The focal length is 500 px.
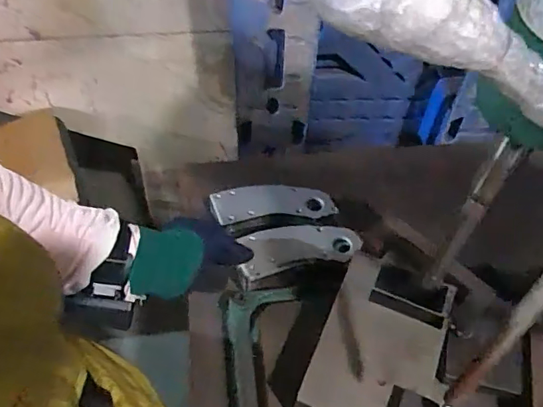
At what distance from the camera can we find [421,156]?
84.0 centimetres

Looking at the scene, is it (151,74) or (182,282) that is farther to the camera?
(151,74)

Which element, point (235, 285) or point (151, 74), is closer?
point (235, 285)

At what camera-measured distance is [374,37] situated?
0.519ft

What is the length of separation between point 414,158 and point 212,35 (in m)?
0.477

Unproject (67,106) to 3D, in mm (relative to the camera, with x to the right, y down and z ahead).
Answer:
(-453, -216, 1114)

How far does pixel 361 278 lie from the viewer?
54.8cm

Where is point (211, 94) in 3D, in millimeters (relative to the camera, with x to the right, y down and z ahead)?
(-136, -247, 1133)

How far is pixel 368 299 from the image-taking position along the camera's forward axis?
0.537 metres

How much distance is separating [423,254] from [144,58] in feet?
2.450

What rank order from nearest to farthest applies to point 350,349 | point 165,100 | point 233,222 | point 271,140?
point 350,349
point 233,222
point 271,140
point 165,100

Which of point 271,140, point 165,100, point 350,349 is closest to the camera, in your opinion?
point 350,349

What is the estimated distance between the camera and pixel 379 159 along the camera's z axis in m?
0.856

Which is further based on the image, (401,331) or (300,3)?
(300,3)

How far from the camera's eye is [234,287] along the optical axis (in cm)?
65.8

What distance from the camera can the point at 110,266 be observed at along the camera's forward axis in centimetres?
47.6

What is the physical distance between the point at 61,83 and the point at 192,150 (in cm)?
32.7

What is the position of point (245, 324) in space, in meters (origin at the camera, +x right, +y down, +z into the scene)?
(-0.033, 0.150, 0.623)

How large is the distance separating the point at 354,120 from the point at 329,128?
5.9 cm

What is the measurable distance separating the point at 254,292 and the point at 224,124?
62.8 cm

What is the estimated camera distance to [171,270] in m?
0.523

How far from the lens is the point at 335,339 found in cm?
51.4

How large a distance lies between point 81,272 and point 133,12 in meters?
0.652
